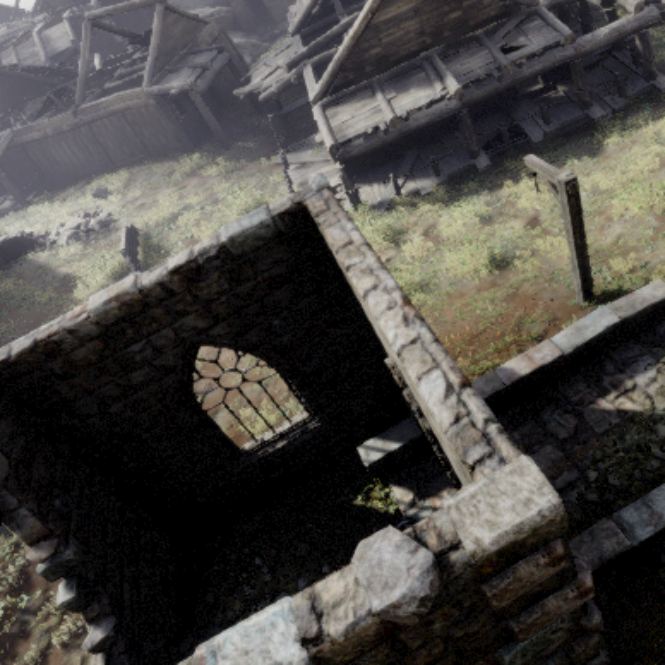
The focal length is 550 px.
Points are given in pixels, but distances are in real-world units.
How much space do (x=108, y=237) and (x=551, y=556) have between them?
71.8 ft

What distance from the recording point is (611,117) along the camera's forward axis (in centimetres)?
1750

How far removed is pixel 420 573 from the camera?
3771 mm

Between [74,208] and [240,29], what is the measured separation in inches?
1209

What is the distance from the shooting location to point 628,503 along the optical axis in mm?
8375

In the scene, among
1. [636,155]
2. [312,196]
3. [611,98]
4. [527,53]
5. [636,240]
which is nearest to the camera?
[312,196]

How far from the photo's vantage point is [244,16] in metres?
45.3

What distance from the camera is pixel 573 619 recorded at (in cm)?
506

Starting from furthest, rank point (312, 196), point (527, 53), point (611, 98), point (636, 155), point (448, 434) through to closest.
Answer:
point (611, 98), point (527, 53), point (636, 155), point (312, 196), point (448, 434)

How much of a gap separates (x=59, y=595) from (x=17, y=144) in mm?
28856

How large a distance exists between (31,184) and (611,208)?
3093cm

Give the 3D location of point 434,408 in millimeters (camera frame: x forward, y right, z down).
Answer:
(4728, 883, 622)

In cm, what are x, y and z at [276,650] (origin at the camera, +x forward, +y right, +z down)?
(395, -35, 207)

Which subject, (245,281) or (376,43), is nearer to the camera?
(245,281)

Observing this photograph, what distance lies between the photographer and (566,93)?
1875 centimetres

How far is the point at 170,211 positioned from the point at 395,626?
21.7 meters

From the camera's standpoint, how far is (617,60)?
62.4 feet

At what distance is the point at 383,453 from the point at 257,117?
24753 millimetres

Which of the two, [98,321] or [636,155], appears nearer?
[98,321]

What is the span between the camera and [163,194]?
24909 millimetres

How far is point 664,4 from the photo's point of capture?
21065 mm

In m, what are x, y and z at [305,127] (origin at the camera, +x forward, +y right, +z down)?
(27.38, -1.33, -10.66)

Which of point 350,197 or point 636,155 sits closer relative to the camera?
point 636,155
